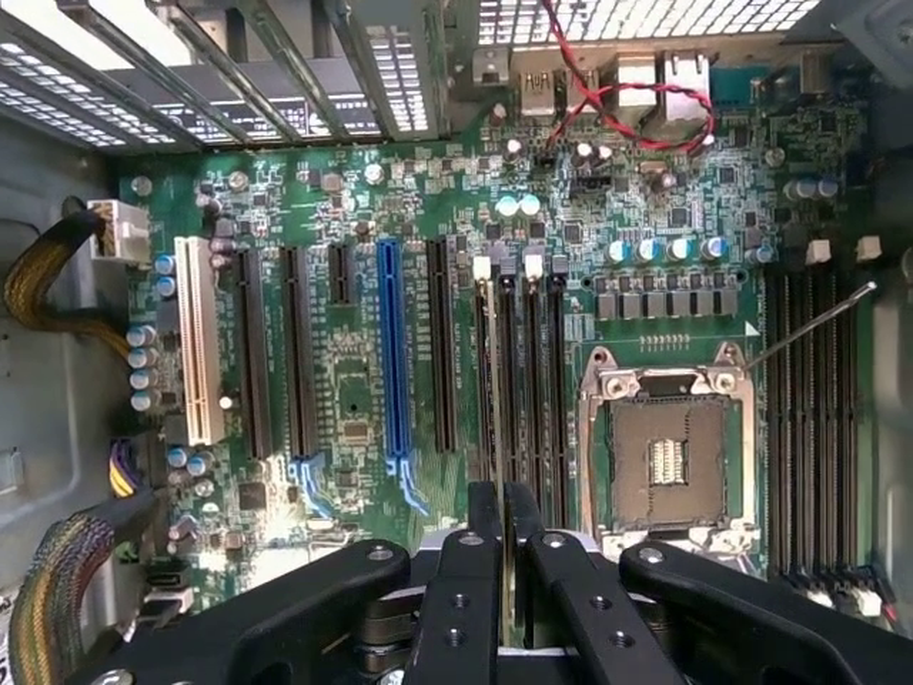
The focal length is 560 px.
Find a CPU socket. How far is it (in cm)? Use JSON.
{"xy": [665, 458], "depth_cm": 24.4}
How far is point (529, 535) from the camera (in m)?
0.119
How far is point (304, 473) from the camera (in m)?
0.233
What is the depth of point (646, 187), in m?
0.239
